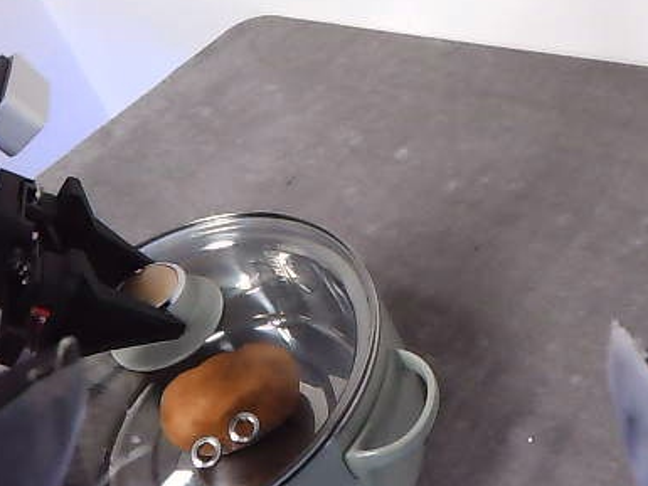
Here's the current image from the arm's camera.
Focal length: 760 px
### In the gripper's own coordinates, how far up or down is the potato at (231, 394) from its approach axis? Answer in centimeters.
20.4 down

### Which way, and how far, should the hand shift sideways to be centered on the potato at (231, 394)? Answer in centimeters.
7.5 to the left

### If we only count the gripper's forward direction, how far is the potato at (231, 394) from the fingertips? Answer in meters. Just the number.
0.286

